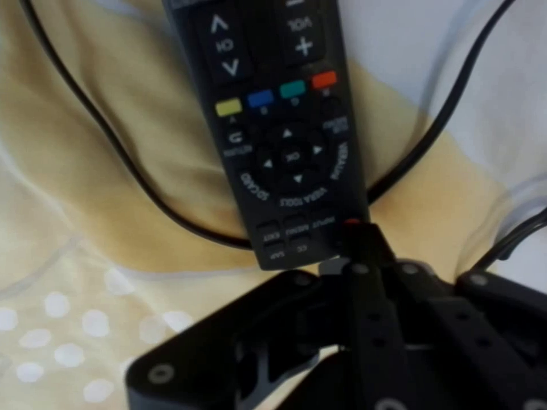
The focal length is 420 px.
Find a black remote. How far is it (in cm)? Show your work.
Pixel: (290, 181)
Opposite edges: (212, 137), (352, 114)
Size in pixels = sqrt((352 - 212)**2 + (137 - 114)**2) = 142 px
Real size ~ 4.8 cm
Distance = focal length * real size / size in pixels = 420 * 4.8 / 142 = 14.2 cm
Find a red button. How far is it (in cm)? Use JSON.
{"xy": [352, 222], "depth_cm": 16.4}
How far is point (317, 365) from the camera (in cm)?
9.1
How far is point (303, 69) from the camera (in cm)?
13.1
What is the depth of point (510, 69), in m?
0.157
